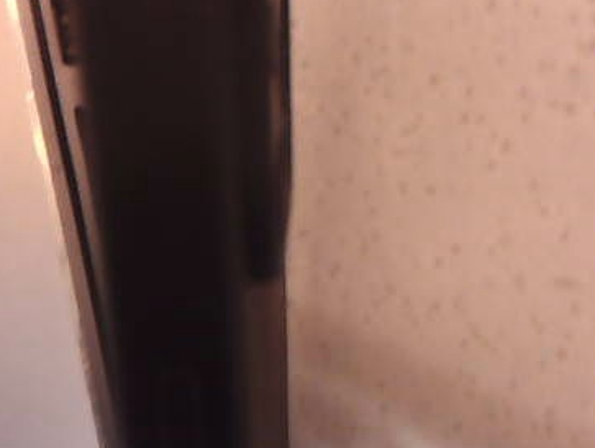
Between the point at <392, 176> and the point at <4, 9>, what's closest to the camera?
the point at <392, 176>
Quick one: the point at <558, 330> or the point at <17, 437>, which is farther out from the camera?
the point at <17, 437>
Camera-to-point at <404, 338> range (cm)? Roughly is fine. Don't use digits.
eleven centimetres
